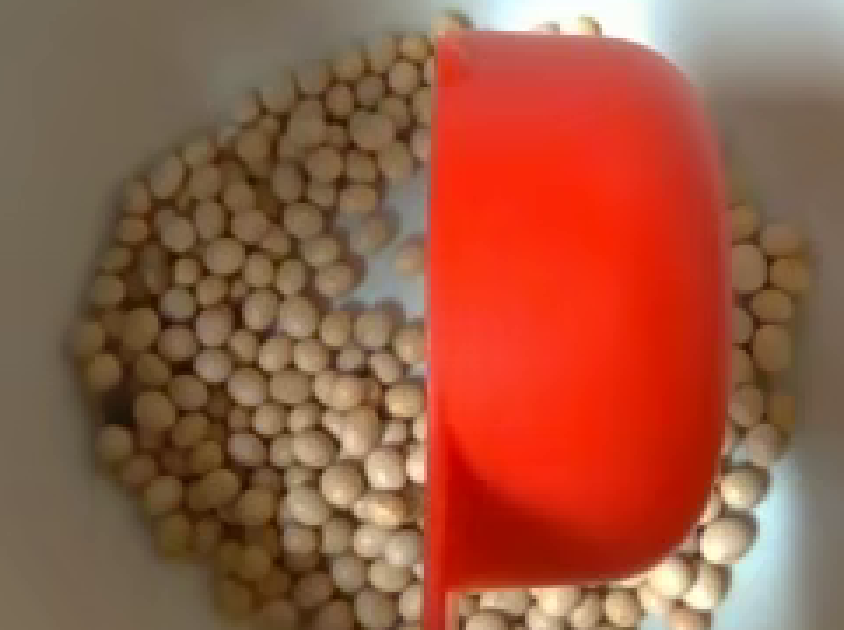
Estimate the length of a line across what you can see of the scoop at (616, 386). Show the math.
Real size ≈ 2.7 cm
Opposite edges: (432, 386), (726, 386)
Size in pixels = 726 − 432 = 294 px
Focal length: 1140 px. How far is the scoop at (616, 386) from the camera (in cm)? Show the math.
Depth = focal length × real size / size in pixels = 1140 × 2.7 / 294 = 10.5 cm
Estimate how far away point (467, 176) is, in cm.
9.9
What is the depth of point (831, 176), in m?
0.18
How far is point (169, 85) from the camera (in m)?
0.19
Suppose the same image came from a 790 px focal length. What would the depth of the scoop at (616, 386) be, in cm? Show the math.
Depth = focal length × real size / size in pixels = 790 × 2.7 / 294 = 7.3 cm
